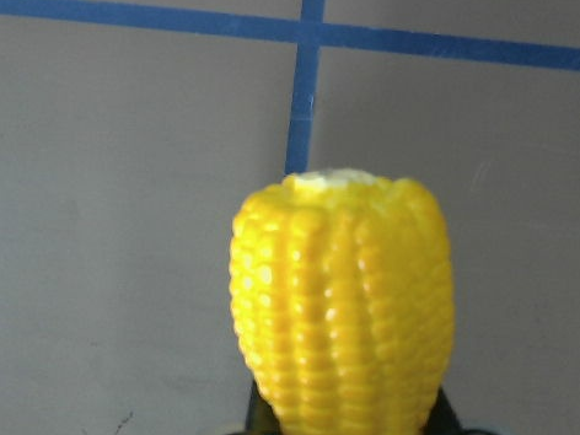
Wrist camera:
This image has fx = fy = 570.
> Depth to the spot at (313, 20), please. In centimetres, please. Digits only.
22
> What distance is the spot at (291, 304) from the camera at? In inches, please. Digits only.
5
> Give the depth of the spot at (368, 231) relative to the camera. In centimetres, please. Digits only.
12
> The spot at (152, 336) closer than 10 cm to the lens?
No
